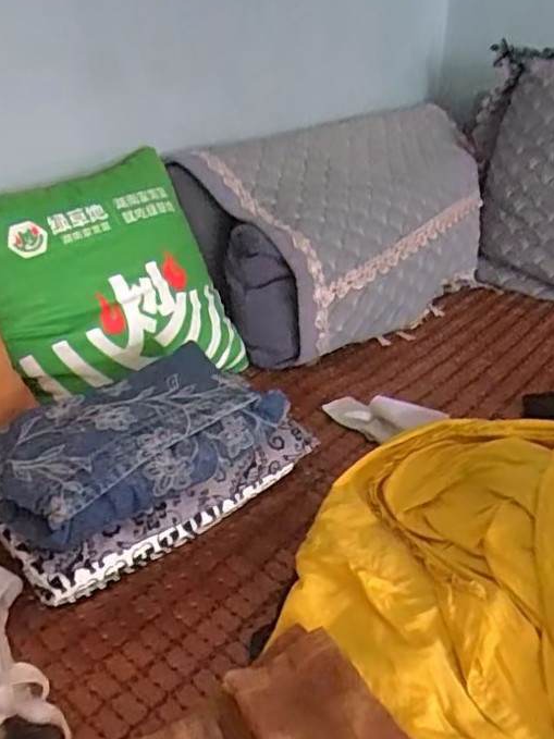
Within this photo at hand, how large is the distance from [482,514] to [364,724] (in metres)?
0.259

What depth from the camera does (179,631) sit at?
572 mm

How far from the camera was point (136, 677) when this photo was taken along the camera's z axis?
532mm

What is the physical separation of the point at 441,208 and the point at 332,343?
379 millimetres

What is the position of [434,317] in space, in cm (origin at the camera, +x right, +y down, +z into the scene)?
(29.7, -9.8, 121.4)

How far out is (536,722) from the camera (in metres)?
0.498

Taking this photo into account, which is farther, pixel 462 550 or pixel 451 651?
pixel 462 550

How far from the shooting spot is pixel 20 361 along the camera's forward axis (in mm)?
750

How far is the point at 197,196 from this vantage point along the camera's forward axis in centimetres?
97.6

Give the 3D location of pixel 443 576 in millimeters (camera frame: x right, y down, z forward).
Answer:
(153, 190, 596)

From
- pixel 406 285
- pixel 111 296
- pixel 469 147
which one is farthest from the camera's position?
pixel 469 147

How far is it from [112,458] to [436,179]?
95.2 centimetres

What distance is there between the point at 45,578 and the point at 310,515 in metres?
0.267

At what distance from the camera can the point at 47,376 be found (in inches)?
29.91

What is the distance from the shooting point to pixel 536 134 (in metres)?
1.348

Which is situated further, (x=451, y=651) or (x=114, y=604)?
(x=114, y=604)

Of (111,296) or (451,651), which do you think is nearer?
(451,651)

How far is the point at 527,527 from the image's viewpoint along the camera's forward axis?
1.986 feet

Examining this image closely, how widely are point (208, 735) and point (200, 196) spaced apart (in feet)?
2.390

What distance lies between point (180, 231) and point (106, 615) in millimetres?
516

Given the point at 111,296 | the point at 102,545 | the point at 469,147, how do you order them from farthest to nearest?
the point at 469,147, the point at 111,296, the point at 102,545

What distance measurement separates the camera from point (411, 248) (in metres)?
1.103

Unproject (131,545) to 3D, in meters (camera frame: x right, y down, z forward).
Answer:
(-0.137, 0.166, 0.617)
